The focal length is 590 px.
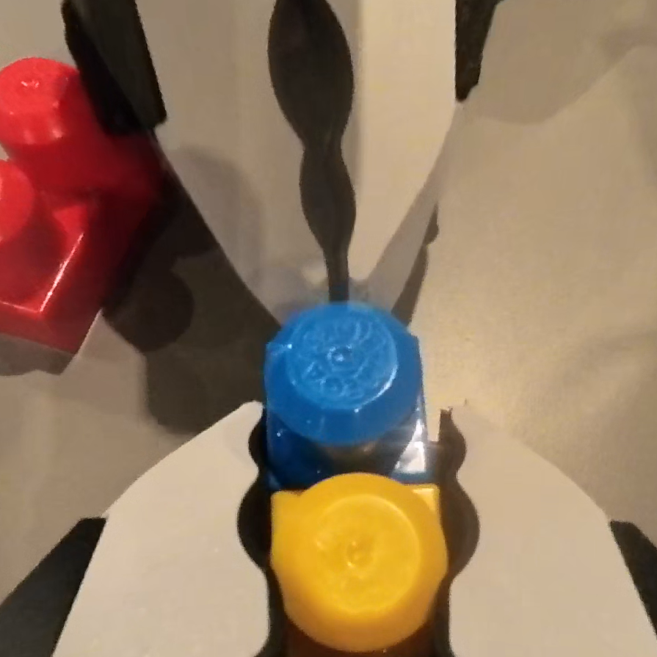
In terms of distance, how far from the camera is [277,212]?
0.414ft

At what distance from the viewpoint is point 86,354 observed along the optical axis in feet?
0.549

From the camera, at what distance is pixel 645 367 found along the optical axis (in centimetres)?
15.8

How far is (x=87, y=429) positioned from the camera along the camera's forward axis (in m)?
0.156

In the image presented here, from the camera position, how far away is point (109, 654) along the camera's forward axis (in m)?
0.066
